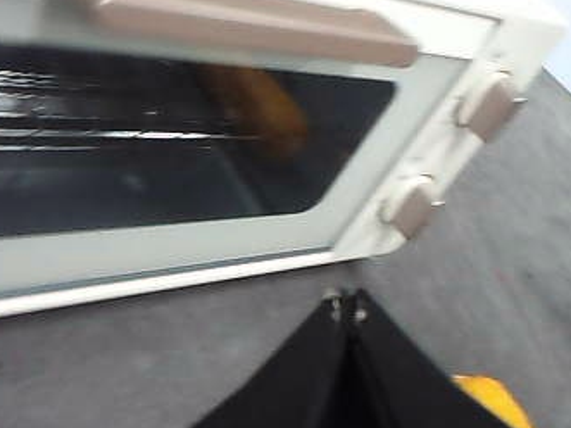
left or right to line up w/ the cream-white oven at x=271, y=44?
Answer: Left
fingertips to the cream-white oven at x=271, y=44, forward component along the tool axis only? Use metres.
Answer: 0.140 metres
